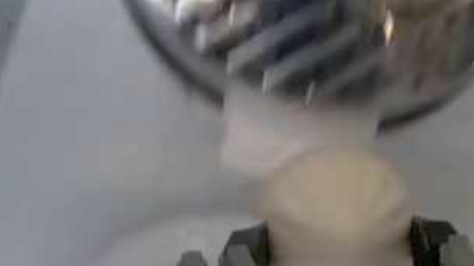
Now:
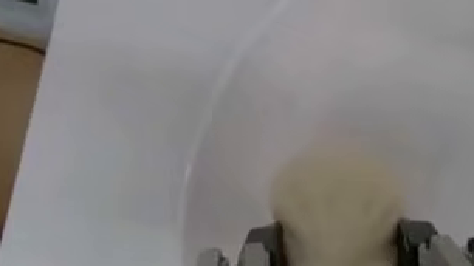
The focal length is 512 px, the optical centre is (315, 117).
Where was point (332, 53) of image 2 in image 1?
out of view
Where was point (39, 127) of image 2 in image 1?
out of view
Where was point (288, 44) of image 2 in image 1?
out of view
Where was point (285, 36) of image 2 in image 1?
out of view
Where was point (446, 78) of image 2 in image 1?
out of view
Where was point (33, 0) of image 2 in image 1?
out of view
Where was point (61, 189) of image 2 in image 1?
out of view
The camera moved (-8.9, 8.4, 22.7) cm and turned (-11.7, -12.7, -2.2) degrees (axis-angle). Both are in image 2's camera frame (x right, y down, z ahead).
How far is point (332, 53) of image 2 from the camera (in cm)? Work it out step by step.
Match in image 1: out of view, so can't triangulate
Depth by eye ≈ 24.3 cm
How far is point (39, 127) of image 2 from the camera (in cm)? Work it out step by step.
Match in image 1: out of view, so can't triangulate
Depth by eye ≈ 26.2 cm
